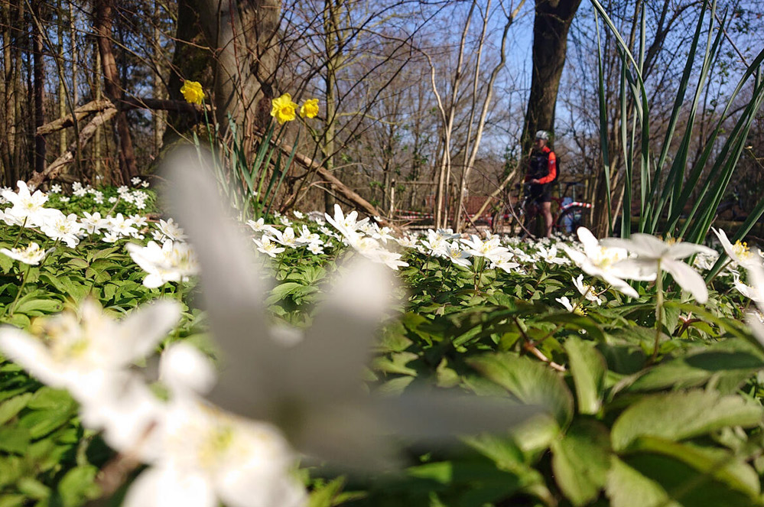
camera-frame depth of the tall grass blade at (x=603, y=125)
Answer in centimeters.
about 66.0 centimeters
